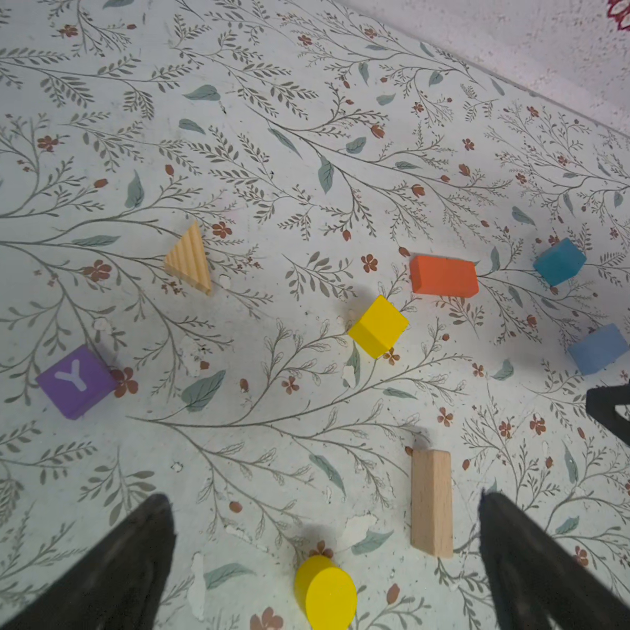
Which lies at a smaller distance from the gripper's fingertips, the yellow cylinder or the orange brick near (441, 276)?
yellow cylinder
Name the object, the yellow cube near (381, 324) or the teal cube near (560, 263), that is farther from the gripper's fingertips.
teal cube
